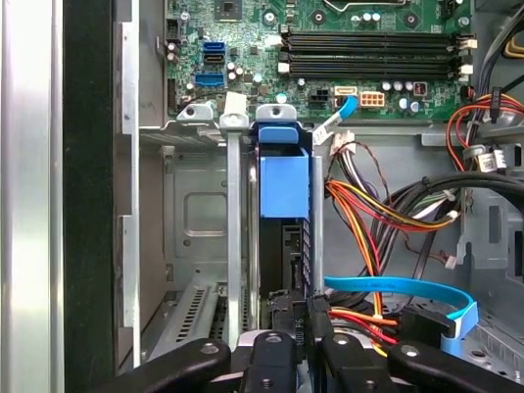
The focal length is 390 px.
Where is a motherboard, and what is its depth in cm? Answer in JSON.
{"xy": [307, 16], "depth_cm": 31.0}
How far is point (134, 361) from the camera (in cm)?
15.3
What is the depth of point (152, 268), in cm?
26.6
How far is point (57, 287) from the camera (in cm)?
31.9
